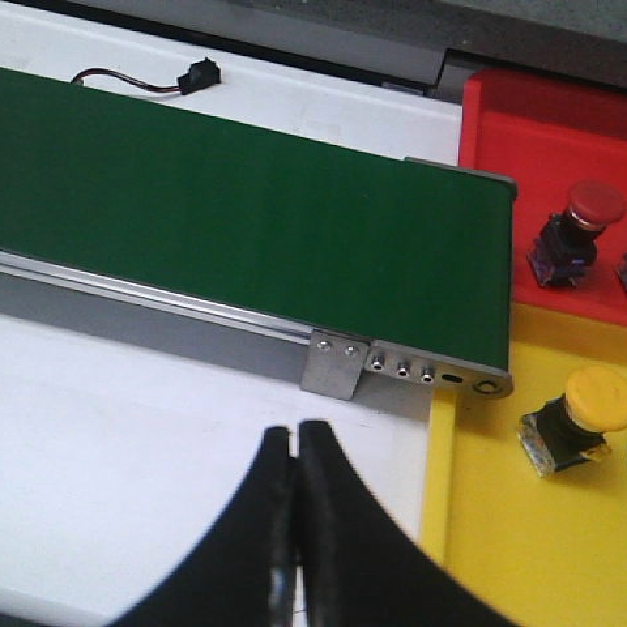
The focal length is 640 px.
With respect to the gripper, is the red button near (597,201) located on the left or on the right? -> right
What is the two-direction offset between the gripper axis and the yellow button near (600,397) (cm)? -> right by 15.5, down by 9.5
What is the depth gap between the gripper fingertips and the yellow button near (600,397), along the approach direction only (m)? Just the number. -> 0.200
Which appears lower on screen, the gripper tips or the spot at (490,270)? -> the gripper tips
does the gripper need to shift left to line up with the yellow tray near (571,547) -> no
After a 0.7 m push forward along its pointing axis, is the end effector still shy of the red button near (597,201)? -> no
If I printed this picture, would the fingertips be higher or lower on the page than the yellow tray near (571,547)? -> higher
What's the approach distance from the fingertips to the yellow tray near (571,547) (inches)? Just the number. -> 7.7
